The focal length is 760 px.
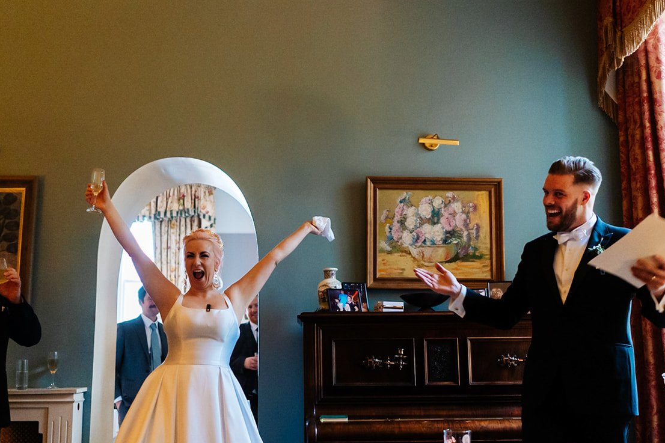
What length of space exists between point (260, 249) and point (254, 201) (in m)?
0.30

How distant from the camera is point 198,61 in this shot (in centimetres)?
475

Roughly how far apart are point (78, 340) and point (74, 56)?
5.78 ft

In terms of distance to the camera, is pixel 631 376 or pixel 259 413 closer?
pixel 631 376

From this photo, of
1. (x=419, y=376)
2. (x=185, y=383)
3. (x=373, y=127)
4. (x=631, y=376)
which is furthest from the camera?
(x=373, y=127)

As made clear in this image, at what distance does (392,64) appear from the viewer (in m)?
4.82

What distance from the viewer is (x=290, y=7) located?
485 cm

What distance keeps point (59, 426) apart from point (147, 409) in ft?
3.73

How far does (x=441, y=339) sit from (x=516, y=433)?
1.96 feet

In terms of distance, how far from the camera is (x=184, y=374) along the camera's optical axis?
3.32 m

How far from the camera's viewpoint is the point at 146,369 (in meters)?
5.53

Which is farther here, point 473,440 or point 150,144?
point 150,144

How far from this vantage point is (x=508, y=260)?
4613 mm

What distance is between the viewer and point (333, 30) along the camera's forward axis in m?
4.83

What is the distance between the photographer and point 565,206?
2980 mm

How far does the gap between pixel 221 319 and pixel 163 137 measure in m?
1.63

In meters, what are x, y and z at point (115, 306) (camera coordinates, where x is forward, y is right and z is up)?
(4.80, -1.38, -0.54)

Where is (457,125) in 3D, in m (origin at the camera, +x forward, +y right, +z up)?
(4.77, 0.77, 0.59)

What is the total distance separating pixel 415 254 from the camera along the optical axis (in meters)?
4.55

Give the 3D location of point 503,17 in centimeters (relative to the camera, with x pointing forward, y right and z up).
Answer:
(492, 109, 130)

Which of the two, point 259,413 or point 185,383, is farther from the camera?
point 259,413

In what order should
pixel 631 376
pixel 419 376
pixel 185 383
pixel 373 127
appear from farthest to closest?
1. pixel 373 127
2. pixel 419 376
3. pixel 185 383
4. pixel 631 376

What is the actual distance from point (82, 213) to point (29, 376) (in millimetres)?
998
